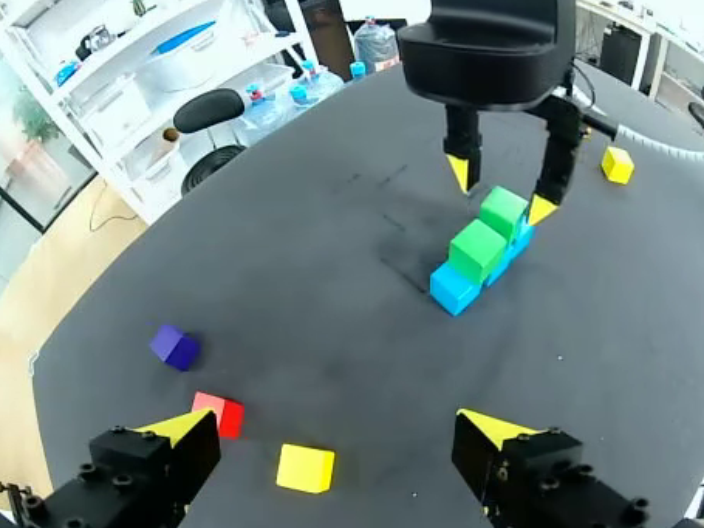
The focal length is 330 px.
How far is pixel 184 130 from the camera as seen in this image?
106.7cm

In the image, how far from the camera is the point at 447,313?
25.1 centimetres

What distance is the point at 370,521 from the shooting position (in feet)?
0.57

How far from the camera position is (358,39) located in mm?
1671

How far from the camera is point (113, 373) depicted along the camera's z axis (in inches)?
10.92

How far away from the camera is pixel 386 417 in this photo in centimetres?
21.6

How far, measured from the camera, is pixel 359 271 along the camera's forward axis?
28.8 cm

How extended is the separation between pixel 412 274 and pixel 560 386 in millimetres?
156

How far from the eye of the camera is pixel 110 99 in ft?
3.02

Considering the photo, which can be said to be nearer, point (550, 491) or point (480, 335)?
point (550, 491)

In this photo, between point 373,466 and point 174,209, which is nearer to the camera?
point 373,466

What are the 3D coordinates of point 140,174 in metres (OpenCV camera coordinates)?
(-0.991, -0.453, 1.269)

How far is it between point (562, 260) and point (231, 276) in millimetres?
321

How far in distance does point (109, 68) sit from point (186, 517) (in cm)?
182.0

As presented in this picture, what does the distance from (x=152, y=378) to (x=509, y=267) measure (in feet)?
1.17

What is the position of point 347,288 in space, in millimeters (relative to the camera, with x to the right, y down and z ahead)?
(-4, 21, 281)

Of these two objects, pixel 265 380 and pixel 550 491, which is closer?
pixel 550 491

